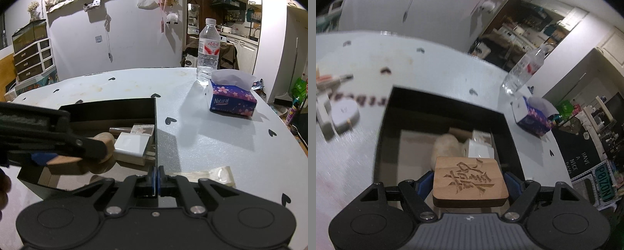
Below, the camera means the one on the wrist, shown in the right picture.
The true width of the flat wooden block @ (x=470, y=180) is 64 mm.
